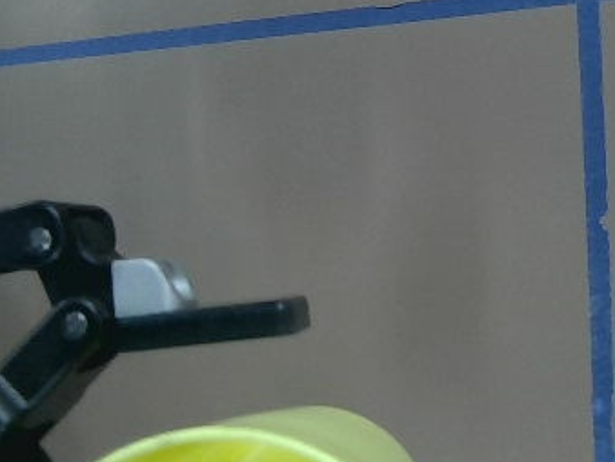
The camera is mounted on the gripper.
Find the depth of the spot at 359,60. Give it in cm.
Close to 40.4 centimeters.

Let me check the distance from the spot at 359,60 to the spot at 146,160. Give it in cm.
Around 13.3 centimeters, point to point.

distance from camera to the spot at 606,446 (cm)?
I'd say 36.9 centimeters.

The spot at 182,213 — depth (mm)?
453 millimeters or so.

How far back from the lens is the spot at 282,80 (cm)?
The depth is 42.2 centimeters.

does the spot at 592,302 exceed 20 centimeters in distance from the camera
yes

